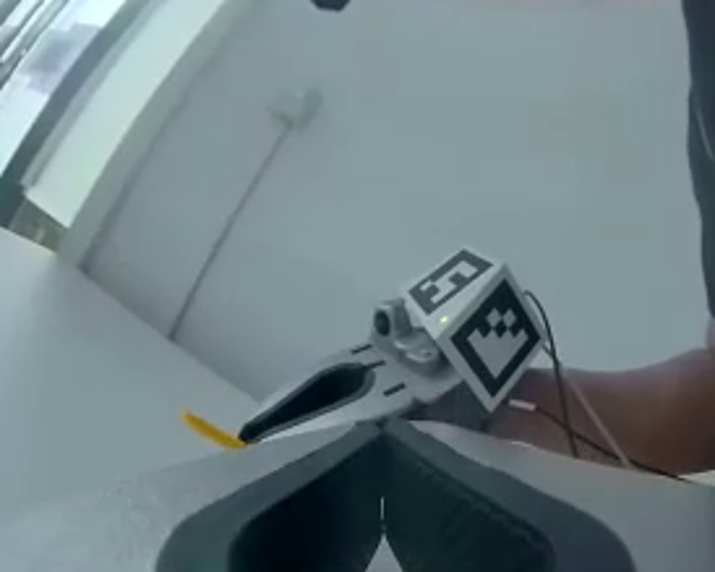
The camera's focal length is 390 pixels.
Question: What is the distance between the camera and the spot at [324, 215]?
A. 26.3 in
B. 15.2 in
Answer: A

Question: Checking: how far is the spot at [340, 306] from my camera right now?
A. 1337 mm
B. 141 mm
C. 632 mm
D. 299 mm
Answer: C

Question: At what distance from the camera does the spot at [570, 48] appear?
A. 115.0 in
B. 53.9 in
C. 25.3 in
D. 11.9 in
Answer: C

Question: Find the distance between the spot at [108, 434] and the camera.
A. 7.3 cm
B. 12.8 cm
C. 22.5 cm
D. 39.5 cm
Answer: D

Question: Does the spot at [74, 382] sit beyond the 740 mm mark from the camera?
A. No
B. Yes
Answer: A

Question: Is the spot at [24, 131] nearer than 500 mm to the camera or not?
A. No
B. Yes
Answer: A

